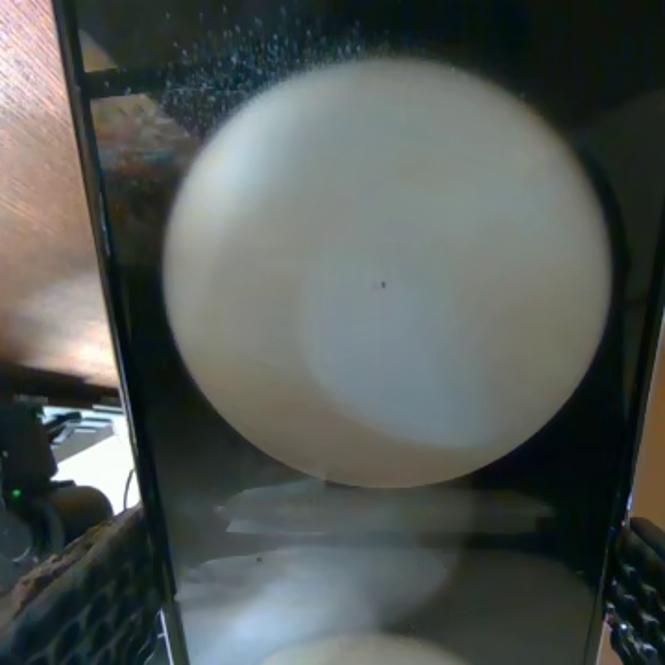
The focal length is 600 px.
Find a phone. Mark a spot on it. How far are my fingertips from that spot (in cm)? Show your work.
Where the fingertips would meet: pixel (390, 545), depth ≈ 9.5 cm
Phone: pixel (385, 172), depth ≈ 7.1 cm
Ahead = object depth - fingertip depth = 7.1 - 9.5 = -2.4 cm
Right of the fingertips ≈ 0.0 cm
Down from the fingertips ≈ -5.3 cm
Straight-line distance = √(ahead² + right² + down²) = √((-2.4)² + 0.0² + (-5.3)²) = 5.8 cm
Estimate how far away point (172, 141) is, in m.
0.07
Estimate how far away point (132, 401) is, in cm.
8.3
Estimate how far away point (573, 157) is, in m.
0.07
